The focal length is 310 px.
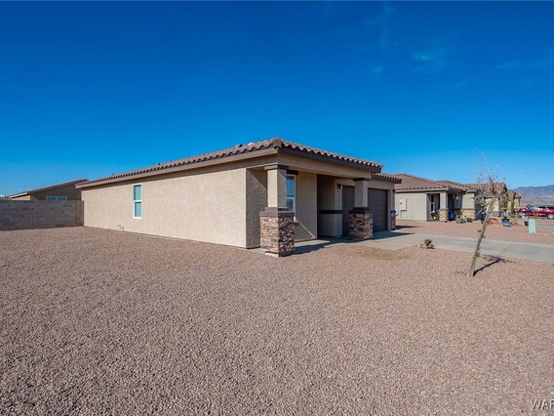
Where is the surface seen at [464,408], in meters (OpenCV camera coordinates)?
(1.67, 1.79, 2.77)

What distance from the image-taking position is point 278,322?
4.56m

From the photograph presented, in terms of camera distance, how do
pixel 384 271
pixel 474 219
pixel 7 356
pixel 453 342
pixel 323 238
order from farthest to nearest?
pixel 474 219, pixel 323 238, pixel 384 271, pixel 453 342, pixel 7 356

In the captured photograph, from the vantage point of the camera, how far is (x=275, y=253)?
946cm

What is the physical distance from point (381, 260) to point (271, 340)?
6.14 m

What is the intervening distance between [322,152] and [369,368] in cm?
876

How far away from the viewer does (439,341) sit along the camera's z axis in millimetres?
4047

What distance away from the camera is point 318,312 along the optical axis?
16.4ft

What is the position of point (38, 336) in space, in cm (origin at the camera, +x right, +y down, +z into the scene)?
(-306, 165, 391)

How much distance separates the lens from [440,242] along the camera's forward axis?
1338cm

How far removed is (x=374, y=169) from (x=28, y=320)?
13318 millimetres

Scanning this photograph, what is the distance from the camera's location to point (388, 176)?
1875cm

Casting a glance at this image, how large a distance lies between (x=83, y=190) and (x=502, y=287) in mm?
25766

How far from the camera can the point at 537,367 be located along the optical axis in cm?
343

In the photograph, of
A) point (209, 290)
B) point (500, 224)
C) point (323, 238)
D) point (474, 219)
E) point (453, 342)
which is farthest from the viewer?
point (474, 219)

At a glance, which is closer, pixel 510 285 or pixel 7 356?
pixel 7 356

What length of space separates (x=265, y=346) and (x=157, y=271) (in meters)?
4.62

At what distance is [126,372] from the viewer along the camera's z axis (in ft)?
10.4

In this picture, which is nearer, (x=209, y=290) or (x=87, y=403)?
(x=87, y=403)

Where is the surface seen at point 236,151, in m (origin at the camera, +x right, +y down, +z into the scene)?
(-1.37, -1.89, 10.37)

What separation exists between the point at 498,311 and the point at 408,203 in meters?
25.4

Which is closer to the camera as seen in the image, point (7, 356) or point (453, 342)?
point (7, 356)

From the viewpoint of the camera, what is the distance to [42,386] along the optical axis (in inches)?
114
